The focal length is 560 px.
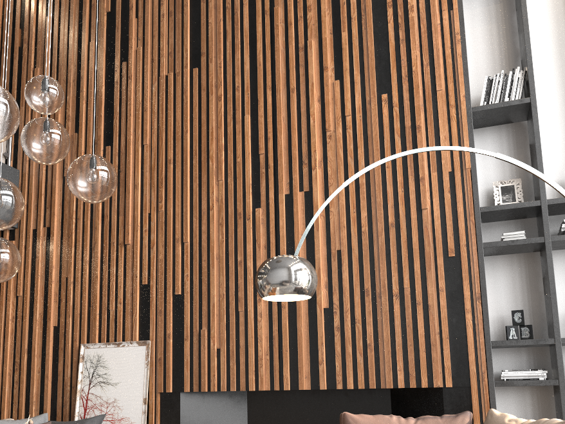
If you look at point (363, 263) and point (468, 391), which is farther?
point (363, 263)

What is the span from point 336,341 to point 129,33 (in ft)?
11.9

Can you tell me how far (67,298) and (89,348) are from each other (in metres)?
0.54

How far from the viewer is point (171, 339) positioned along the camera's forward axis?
474 cm

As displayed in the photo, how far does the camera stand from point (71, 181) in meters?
2.71

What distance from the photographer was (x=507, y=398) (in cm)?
423

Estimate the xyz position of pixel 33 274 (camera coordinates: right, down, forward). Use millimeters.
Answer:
(-2427, 604, 5415)

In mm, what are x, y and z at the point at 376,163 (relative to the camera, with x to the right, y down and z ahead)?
(507, -254, 3107)

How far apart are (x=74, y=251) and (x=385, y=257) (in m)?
2.93

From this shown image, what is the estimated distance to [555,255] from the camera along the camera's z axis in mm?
4421

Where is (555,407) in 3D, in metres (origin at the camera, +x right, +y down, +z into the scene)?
(2.06, 1.47, 4.11)

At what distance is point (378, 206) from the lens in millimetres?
4458

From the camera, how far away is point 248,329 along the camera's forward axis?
452 cm

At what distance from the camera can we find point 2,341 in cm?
532

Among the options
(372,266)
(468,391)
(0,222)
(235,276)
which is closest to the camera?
(0,222)

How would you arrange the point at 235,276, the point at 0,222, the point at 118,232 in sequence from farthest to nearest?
the point at 118,232 → the point at 235,276 → the point at 0,222

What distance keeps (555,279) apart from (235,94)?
10.1 ft

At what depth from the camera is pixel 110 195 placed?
9.18ft

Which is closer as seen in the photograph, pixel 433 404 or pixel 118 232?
pixel 433 404

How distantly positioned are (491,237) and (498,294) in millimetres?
471

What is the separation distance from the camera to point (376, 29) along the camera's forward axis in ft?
16.1

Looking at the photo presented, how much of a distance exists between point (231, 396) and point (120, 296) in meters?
1.35
